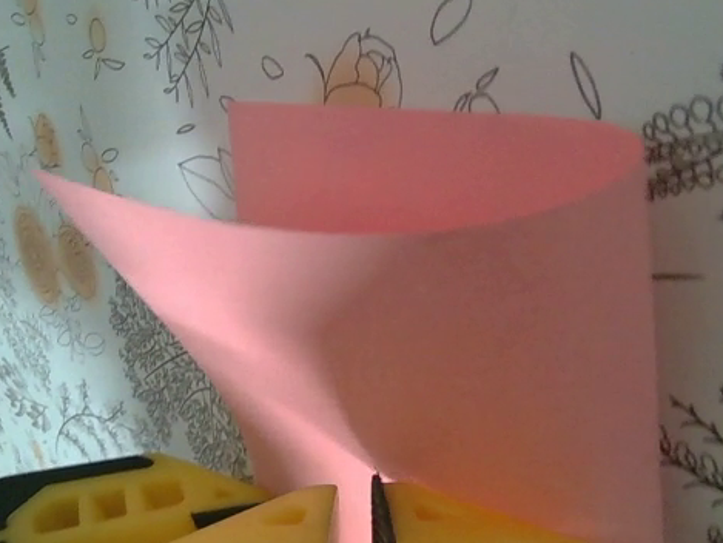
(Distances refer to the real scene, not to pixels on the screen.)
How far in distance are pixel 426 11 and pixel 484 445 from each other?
0.201 ft

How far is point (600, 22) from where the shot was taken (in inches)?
2.76

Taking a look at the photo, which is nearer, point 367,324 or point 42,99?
point 367,324

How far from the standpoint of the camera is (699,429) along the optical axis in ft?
0.244

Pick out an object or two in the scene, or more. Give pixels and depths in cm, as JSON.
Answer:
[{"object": "paper", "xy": [472, 312], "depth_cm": 7.6}]

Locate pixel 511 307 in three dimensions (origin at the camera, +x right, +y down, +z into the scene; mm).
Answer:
(18, 4, 73)

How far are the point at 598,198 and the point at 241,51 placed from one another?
0.077 m

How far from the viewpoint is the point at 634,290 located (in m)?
0.071

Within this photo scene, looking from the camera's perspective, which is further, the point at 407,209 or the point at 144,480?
the point at 144,480

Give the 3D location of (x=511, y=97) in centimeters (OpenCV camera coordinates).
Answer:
(2.0, -2.3, 8.0)

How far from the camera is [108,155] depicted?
166 millimetres

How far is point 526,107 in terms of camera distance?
79mm

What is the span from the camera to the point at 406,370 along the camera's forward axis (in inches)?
3.43

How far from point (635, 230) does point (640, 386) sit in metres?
0.019

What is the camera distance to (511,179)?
0.078 metres

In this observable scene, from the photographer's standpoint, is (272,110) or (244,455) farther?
(244,455)

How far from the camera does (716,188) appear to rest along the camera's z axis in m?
0.067

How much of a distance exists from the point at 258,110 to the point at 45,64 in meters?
0.103
